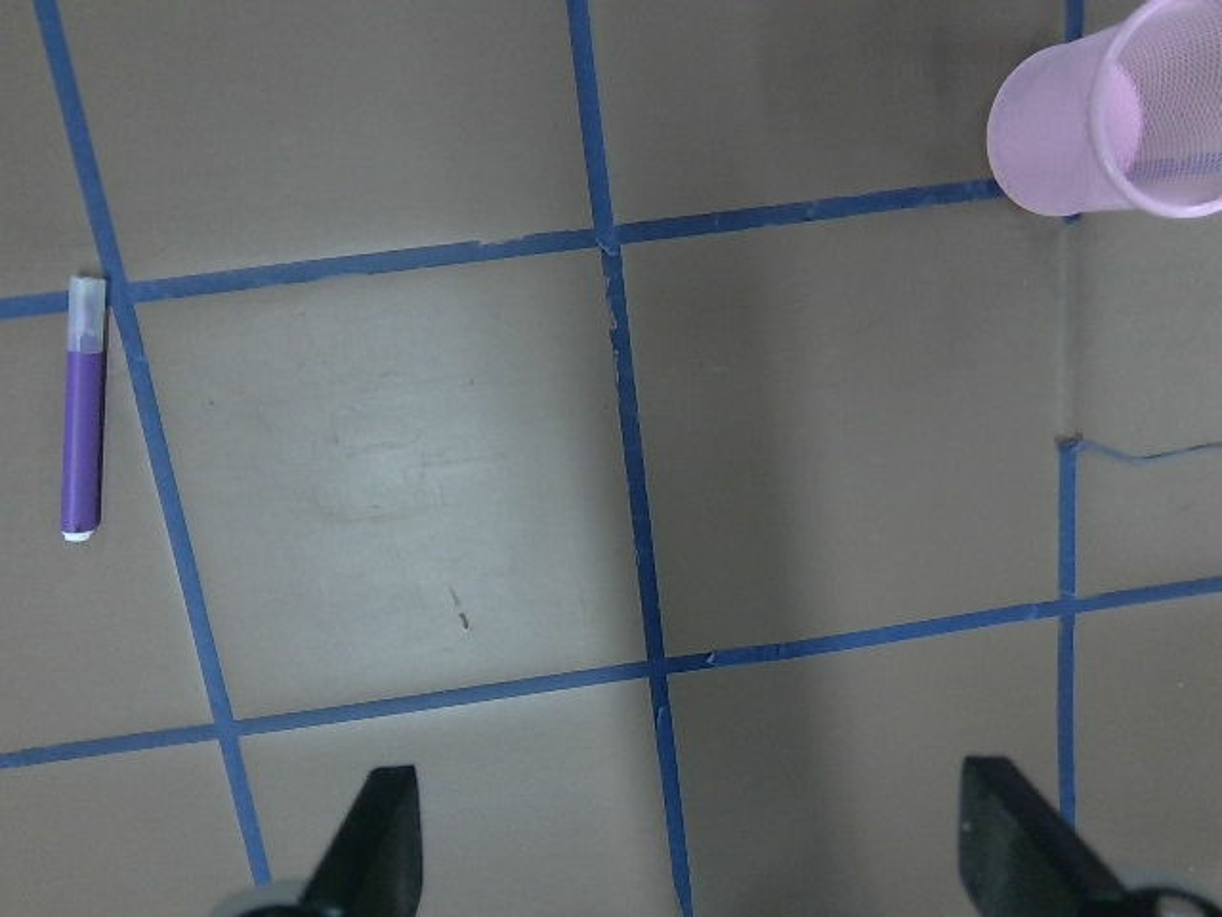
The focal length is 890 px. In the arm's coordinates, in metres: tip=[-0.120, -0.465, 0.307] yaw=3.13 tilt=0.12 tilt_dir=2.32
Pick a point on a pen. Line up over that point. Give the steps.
Pen: pixel (86, 291)
Where the gripper would land: (593, 452)
Offset right in the image ≈ -0.242 m
Offset up in the image ≈ 0.091 m
Image right, in the arm's axes = (cos(yaw), sin(yaw)) = (cos(3.13), sin(3.13)) = (-1.000, 0.012)
Image up, in the arm's axes = (-sin(yaw), cos(yaw)) = (-0.012, -1.000)
Move = offset right * image right + offset up * image up = -0.242 * (-1.000, 0.012) + 0.091 * (-0.012, -1.000) = (0.241, -0.094) m
Goal = tip + move = (-0.120, -0.465) + (0.241, -0.094) = (0.121, -0.559) m
Distance to move = sqrt(0.241^2 + (-0.094)^2) = 0.259 m
Lined up already (within 0.02 m)? 0.259 >= 0.02, so no
